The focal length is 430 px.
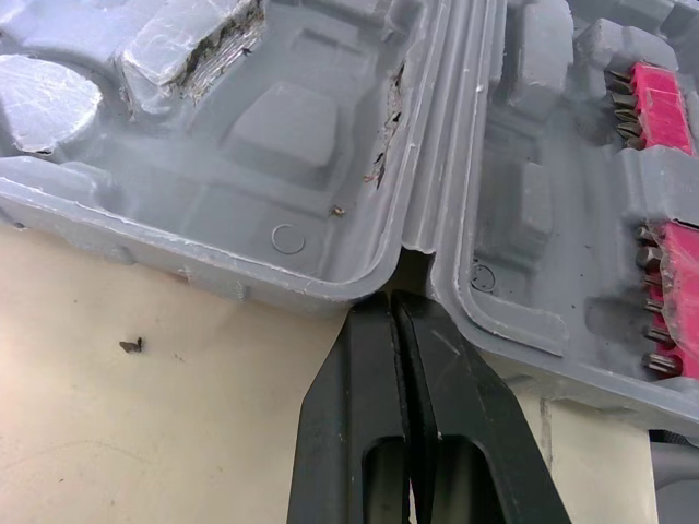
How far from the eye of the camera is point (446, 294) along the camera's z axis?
8.6 cm

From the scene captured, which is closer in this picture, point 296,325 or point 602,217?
point 296,325

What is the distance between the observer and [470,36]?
125mm

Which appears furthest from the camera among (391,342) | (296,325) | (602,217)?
(602,217)

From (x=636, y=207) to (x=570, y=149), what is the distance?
3.2 centimetres

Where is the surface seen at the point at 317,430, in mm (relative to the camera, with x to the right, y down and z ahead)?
(-5, 23, 60)

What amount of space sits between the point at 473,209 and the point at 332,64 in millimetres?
72

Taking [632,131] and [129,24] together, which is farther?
[632,131]

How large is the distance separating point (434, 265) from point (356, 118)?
60mm

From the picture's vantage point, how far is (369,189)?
0.110 meters

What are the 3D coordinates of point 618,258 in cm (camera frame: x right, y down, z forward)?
(7.4, -0.2, 12.0)

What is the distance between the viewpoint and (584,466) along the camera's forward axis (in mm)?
102

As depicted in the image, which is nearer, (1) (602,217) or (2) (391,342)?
(2) (391,342)

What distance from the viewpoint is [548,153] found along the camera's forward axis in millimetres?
139

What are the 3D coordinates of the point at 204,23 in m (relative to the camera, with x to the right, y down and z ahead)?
(-0.040, -0.065, 0.115)

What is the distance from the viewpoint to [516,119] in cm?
14.1

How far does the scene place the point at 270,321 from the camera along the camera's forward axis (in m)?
0.100

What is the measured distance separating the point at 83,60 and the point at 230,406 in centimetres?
9.2

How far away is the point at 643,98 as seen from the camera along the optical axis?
14.5 cm

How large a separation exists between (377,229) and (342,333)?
0.080 feet

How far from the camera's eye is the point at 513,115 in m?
0.142

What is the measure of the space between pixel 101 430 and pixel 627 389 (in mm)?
108

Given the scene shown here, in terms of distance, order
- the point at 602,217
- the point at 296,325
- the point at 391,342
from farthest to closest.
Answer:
the point at 602,217 → the point at 296,325 → the point at 391,342
